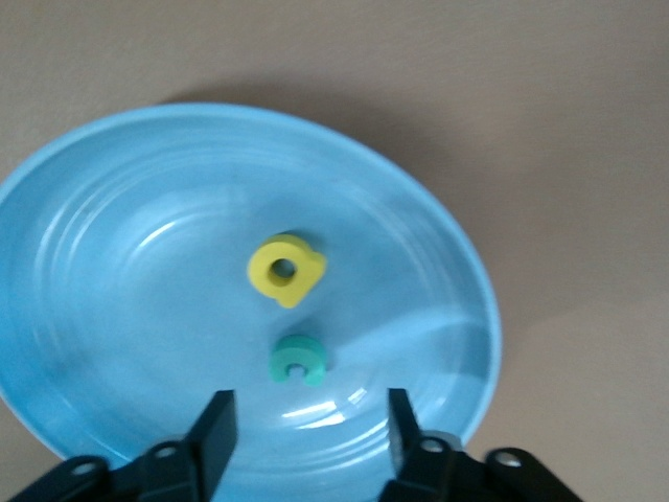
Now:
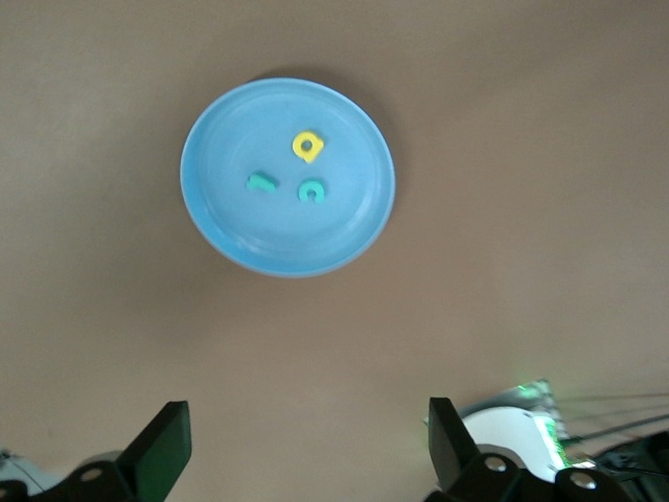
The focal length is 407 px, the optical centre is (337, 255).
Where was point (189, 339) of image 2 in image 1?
out of view
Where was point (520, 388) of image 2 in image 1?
out of view
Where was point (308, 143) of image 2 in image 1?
[288, 266]
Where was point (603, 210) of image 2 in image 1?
out of view
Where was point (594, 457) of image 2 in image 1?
out of view
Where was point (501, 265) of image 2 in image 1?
out of view
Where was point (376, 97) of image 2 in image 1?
[460, 163]
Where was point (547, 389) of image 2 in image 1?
out of view
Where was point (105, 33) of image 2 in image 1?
out of view
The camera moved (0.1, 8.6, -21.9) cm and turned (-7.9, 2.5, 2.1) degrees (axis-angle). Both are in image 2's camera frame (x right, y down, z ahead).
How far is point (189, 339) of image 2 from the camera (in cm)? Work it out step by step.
Match in image 1: out of view, so can't triangulate
Depth by eye ≈ 50.6 cm
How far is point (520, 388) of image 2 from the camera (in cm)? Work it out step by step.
Match in image 1: out of view, so can't triangulate
Depth by eye ≈ 59.8 cm
